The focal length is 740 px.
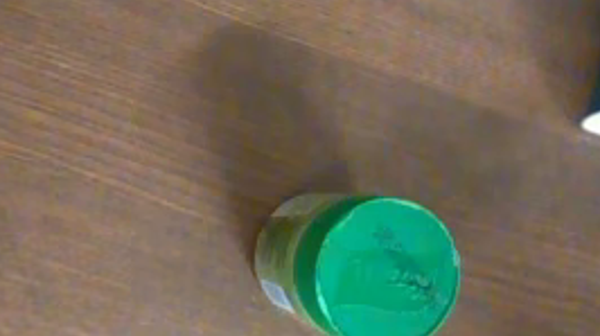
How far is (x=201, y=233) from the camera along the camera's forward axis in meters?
0.381

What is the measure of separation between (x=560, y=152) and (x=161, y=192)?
23.2 centimetres

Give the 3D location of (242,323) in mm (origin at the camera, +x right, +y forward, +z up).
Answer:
(-31, 387, -82)

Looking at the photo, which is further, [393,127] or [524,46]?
[524,46]

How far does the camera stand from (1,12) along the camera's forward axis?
347 millimetres

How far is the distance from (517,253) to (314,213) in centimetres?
15.9

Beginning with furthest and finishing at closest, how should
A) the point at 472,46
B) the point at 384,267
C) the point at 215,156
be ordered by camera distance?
the point at 472,46
the point at 215,156
the point at 384,267

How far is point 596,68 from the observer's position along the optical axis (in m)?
0.468

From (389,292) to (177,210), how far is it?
0.383 ft

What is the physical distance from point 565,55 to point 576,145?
0.170ft

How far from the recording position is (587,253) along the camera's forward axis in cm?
46.4

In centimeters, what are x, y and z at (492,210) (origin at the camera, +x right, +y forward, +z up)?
(10.4, 44.3, -2.5)

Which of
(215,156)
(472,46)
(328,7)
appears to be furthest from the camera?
(472,46)

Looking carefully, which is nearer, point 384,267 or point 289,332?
point 384,267

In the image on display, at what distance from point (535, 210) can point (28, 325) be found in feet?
0.951

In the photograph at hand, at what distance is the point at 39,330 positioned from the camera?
348 mm

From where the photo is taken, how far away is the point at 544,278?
1.488ft

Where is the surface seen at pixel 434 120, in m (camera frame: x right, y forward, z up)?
(0.070, 0.431, 0.025)

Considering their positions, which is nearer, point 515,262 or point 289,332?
point 289,332

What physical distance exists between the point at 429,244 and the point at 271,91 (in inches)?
4.77

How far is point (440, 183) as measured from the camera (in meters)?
0.431

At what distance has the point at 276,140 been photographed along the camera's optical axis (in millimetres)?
397

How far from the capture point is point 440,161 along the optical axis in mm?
432
